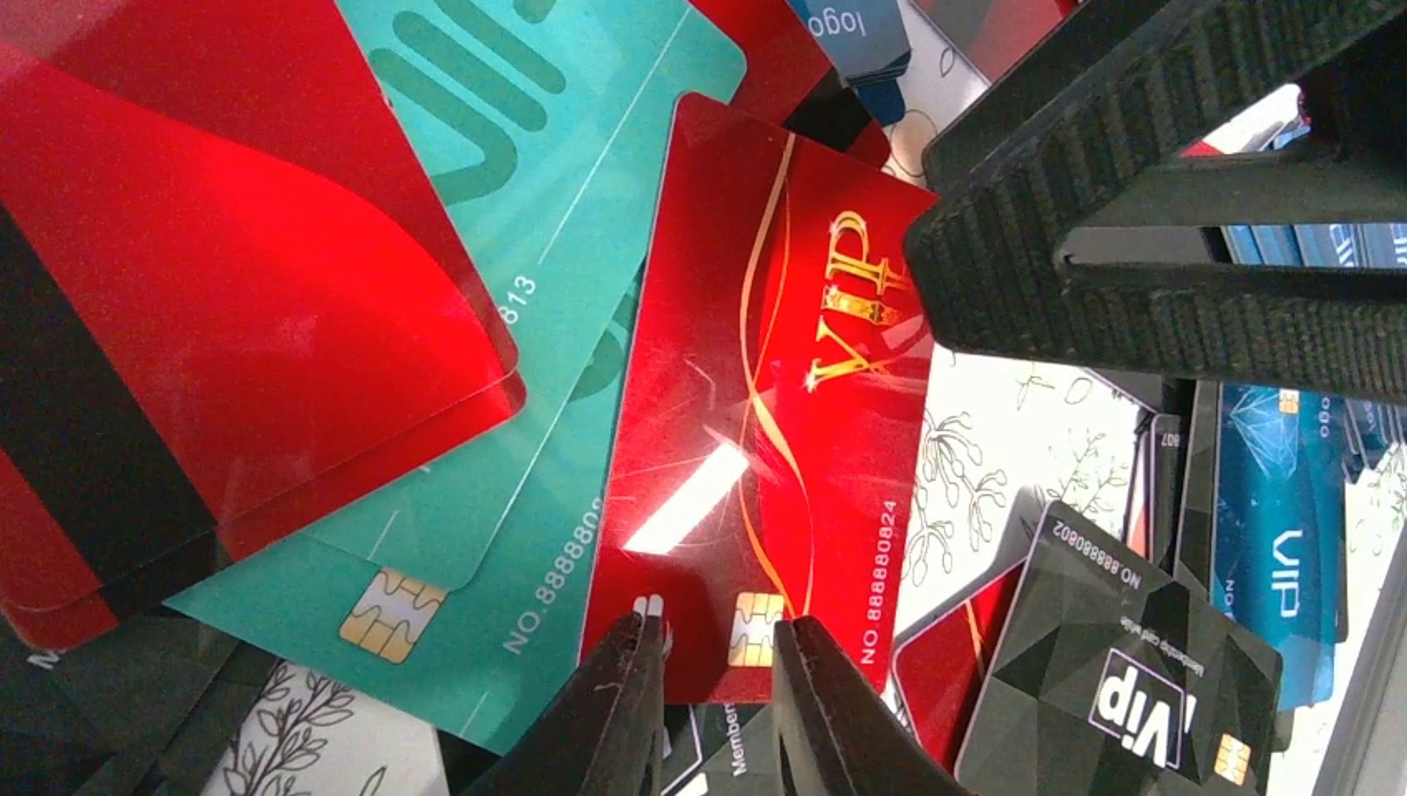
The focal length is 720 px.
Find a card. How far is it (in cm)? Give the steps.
Position in the image: (783, 344)
Edges: (726, 700), (815, 145)
Span in pixels = √((815 - 726)² + (700 - 145)²) = 562 px
True span ≈ 8.5 cm
Depth = focal length × true span / span in pixels = 720 × 8.5 / 562 = 10.9 cm
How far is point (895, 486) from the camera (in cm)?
12.0
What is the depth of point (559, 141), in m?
0.093
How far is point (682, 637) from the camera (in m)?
0.102
